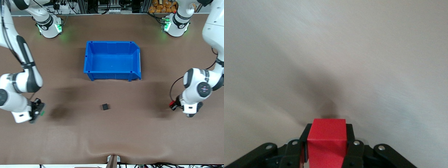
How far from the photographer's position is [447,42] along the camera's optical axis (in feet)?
0.531

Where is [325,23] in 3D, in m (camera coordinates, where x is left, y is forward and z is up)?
(0.012, 0.159, 0.068)

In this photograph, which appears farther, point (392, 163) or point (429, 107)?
point (429, 107)

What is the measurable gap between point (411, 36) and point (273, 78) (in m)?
0.171

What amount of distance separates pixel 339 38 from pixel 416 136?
162 millimetres

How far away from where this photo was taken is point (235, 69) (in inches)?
6.75

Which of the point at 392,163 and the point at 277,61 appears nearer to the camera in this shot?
the point at 392,163

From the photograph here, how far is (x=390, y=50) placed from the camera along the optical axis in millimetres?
163

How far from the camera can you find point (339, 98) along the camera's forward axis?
0.175 metres

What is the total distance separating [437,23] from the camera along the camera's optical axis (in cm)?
15.8

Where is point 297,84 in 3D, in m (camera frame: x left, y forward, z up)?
(0.047, 0.173, 0.000)

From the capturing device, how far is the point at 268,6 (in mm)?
157

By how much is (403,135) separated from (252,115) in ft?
0.649

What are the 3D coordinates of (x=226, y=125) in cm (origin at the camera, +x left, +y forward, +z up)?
(14.1, 18.3, -5.3)

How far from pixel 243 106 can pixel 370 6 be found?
195 millimetres

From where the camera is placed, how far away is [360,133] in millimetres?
182

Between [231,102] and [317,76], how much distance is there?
0.115 meters

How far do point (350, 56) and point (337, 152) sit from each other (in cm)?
10.2

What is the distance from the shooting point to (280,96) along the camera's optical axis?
0.580 feet

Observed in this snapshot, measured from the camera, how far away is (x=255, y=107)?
0.589ft
